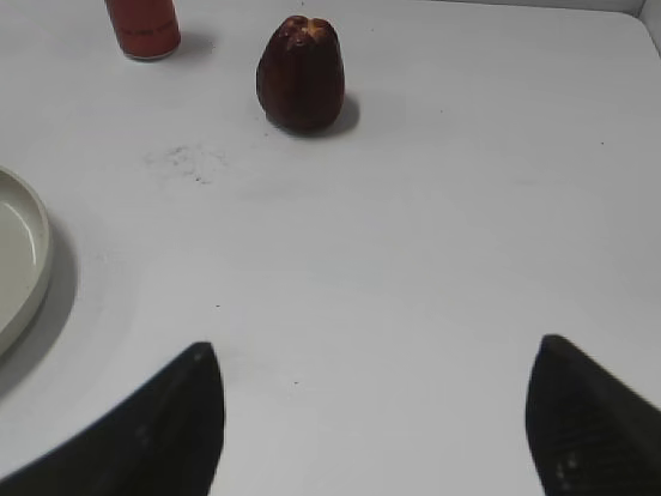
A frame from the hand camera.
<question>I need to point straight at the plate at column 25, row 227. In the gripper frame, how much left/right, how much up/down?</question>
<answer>225mm to the left / 64mm down.</answer>
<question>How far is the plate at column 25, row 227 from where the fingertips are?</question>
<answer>355mm.</answer>
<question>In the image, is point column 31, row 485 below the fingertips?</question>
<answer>Yes.</answer>
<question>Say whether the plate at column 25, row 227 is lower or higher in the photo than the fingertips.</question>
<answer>Higher.</answer>
